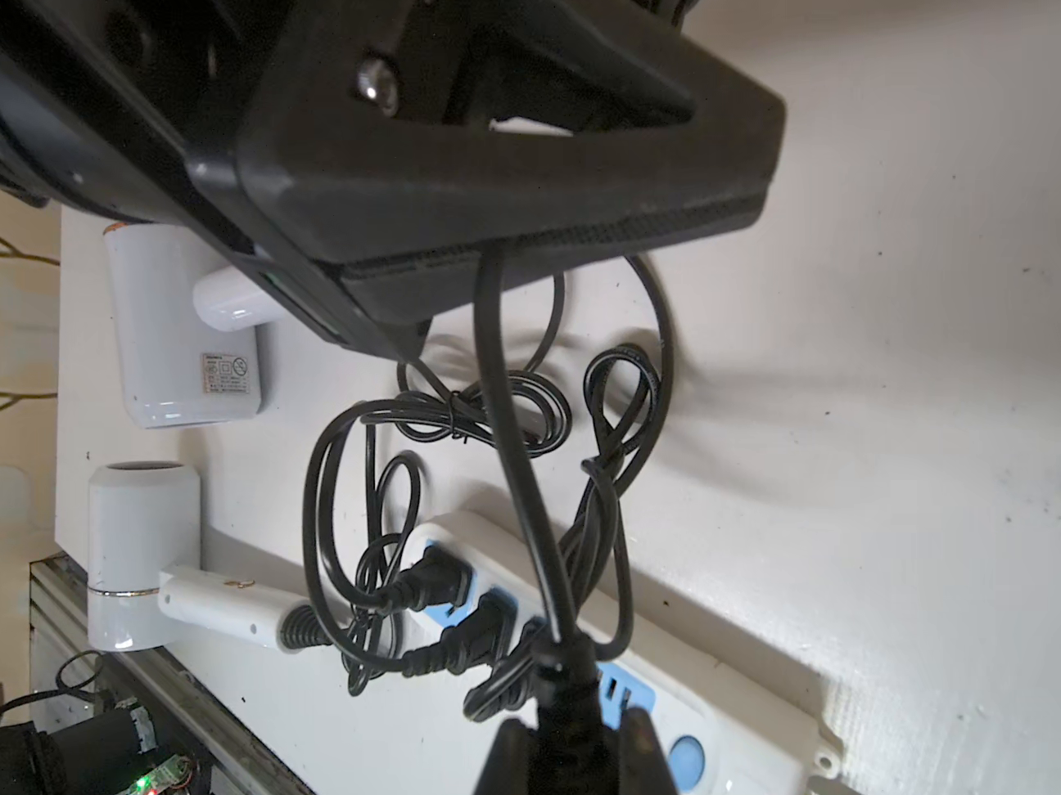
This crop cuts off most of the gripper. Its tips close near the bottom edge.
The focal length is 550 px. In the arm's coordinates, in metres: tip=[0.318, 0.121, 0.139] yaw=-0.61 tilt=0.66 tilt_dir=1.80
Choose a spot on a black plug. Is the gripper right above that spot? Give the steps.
Black plug: pixel (567, 747)
Where the gripper would land: (565, 751)
Offset right in the picture: about 0.003 m
Offset up in the picture: about 0.005 m
Picture right, in the arm's axes = (cos(yaw), sin(yaw)) = (cos(-0.61), sin(-0.61)) = (0.820, -0.573)
Picture up, in the arm's axes = (-sin(yaw), cos(yaw)) = (0.573, 0.820)
Move = offset right * picture right + offset up * picture up = 0.003 * (0.820, -0.573) + 0.005 * (0.573, 0.820) = (0.005, 0.002) m
New position = tip + move = (0.318, 0.121) + (0.005, 0.002) = (0.323, 0.123) m
Distance to move = sqrt(0.005^2 + 0.002^2) = 0.005 m
Lined up (within 0.02 m)? 0.005 < 0.02, so yes
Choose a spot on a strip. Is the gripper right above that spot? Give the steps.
Strip: pixel (726, 773)
Where the gripper would land: (565, 751)
Offset right in the picture: about 0.002 m
Offset up in the picture: about -0.059 m
Picture right, in the arm's axes = (cos(yaw), sin(yaw)) = (cos(-0.61), sin(-0.61)) = (0.820, -0.573)
Picture up, in the arm's axes = (-sin(yaw), cos(yaw)) = (0.573, 0.820)
Move = offset right * picture right + offset up * picture up = 0.002 * (0.820, -0.573) + (-0.059) * (0.573, 0.820) = (-0.032, -0.050) m
New position = tip + move = (0.318, 0.121) + (-0.032, -0.050) = (0.286, 0.071) m
Distance to move = sqrt((-0.032)^2 + (-0.050)^2) = 0.059 m
Lined up (within 0.02 m)? 0.059 >= 0.02, so no
